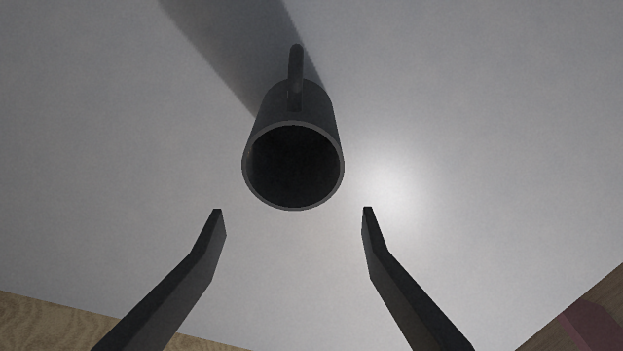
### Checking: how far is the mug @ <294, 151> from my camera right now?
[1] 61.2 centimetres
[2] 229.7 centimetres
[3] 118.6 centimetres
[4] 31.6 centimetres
4

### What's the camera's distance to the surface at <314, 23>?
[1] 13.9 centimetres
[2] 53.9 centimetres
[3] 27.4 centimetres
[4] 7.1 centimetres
3

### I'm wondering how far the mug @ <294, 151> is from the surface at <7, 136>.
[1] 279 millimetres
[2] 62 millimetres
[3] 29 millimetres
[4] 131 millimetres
1

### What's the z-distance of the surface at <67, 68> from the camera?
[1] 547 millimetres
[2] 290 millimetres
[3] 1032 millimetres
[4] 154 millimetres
2

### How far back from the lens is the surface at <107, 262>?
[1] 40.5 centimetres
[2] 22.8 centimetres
1

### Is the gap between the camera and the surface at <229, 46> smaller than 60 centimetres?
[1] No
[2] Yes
2

